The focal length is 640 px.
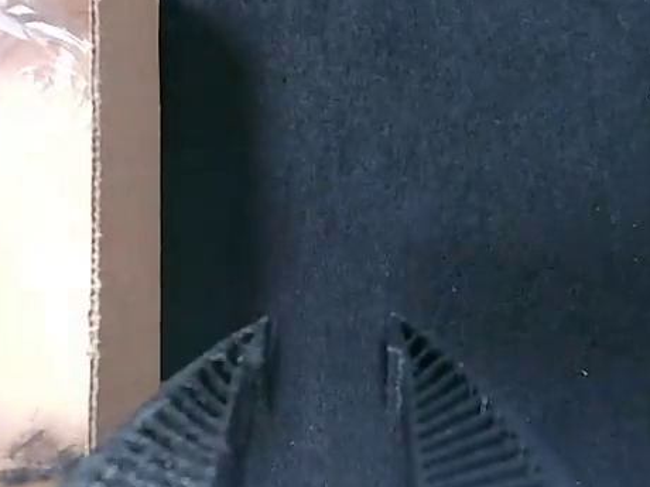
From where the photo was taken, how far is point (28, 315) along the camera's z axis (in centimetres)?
18.5

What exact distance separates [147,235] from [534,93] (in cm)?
11.4

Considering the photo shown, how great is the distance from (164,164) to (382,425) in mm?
97

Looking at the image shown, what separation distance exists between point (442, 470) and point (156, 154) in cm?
12.6

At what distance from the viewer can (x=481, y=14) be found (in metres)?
0.18

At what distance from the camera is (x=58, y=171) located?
0.19 metres

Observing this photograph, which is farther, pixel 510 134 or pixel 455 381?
pixel 510 134

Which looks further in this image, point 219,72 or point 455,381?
point 219,72

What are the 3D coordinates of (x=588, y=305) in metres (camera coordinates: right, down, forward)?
(0.072, 0.017, 0.175)

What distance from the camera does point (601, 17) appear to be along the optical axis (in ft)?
0.60

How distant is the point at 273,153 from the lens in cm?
18.6

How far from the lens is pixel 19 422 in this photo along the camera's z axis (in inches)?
7.13

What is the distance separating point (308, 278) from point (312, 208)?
0.066 ft

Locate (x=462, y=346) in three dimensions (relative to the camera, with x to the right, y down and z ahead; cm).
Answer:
(3.8, 2.9, 17.7)

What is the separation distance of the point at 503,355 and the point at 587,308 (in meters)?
0.03

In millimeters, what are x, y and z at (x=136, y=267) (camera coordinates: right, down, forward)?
(-47, 6, 160)

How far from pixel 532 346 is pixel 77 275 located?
0.13 m

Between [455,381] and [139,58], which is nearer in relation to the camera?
[455,381]

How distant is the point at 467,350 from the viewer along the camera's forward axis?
0.18m

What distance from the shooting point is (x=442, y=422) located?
0.10 metres

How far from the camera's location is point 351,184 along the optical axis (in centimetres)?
18.3
